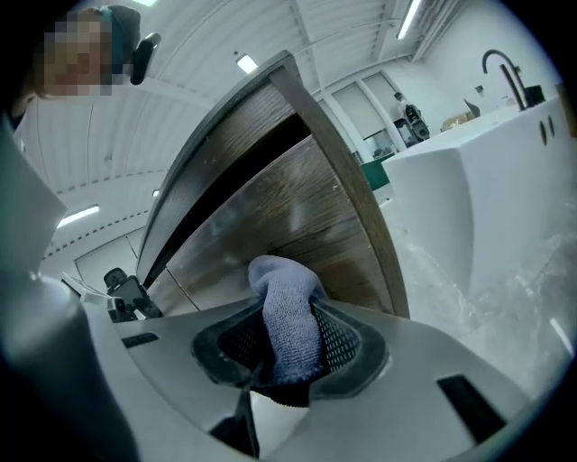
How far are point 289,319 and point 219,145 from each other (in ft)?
0.54

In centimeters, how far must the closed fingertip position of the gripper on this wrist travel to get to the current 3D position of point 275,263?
2.7

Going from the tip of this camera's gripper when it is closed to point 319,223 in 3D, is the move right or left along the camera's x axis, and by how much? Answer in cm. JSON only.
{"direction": "right", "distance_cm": 3.5}

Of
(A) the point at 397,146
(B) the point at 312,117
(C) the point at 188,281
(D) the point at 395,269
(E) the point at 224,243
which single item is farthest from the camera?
(A) the point at 397,146

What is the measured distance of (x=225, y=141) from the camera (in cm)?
11.5

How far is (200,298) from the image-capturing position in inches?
9.16

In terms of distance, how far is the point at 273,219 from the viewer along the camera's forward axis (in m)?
0.13

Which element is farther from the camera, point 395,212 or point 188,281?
point 395,212

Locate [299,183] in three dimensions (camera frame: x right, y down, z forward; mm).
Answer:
(9, -41, 115)

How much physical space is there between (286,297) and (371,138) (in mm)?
4105

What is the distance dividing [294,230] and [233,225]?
0.07 meters

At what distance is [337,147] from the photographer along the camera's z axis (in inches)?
3.78

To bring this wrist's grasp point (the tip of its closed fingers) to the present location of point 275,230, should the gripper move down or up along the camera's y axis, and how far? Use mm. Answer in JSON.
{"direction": "up", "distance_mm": 53}

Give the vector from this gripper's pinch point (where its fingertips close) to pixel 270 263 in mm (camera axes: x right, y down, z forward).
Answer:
(-10, -23, 12)

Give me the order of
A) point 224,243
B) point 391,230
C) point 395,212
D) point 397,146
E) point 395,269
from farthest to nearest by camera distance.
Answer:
point 397,146 > point 395,212 > point 391,230 > point 224,243 > point 395,269

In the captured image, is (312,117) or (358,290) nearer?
(312,117)

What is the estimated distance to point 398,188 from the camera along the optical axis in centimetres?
70.2

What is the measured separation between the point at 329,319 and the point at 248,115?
6.84 inches

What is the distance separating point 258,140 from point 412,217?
0.96m

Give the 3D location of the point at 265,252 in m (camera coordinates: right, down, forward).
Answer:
(-0.026, 0.024, 0.148)

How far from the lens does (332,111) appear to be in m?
2.69

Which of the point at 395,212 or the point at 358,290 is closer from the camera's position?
the point at 358,290

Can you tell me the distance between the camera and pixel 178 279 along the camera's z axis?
0.777ft

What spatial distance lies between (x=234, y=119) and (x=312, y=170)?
0.09 m

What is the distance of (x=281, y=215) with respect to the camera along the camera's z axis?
0.423ft

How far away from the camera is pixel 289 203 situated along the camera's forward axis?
0.12 meters

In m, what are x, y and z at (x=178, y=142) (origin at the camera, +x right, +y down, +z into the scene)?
(-2.160, -1.732, 1.955)
